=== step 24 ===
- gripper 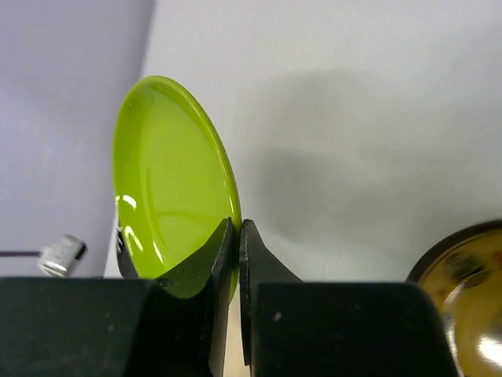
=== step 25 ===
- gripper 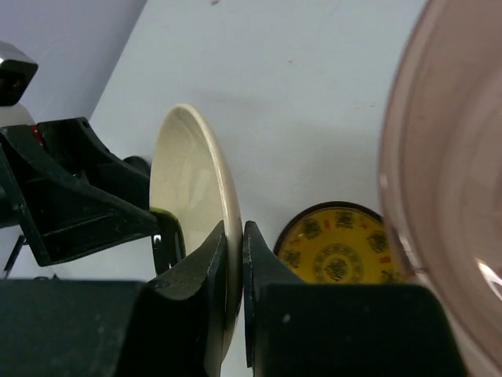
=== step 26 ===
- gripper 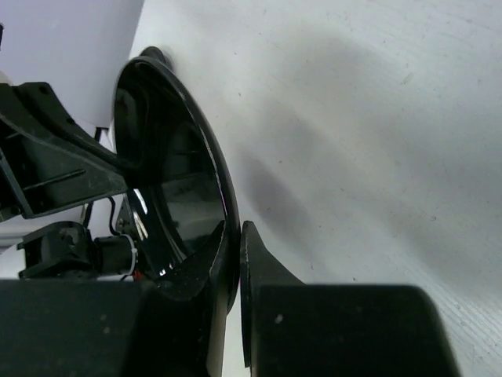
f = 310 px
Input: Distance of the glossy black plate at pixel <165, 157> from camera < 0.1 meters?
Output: No.
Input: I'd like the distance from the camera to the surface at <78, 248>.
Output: 0.414 meters.
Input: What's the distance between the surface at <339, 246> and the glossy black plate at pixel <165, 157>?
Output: 0.142 meters.
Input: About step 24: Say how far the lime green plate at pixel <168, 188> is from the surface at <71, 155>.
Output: 0.546 meters.
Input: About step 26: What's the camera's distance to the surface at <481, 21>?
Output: 0.167 meters.
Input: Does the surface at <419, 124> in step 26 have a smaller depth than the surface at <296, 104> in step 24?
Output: Yes.
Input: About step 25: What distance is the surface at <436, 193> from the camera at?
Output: 0.305 meters.
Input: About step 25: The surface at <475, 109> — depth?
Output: 0.307 meters.
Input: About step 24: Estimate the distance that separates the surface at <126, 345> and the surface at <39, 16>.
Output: 0.737 meters.
